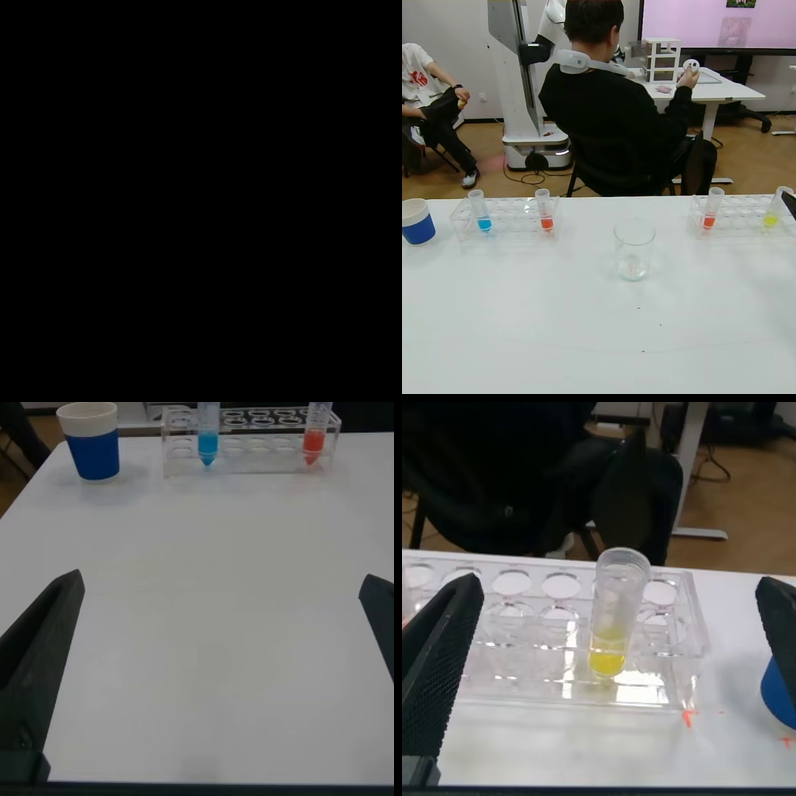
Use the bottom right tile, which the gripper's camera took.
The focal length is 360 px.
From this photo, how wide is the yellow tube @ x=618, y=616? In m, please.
0.026 m
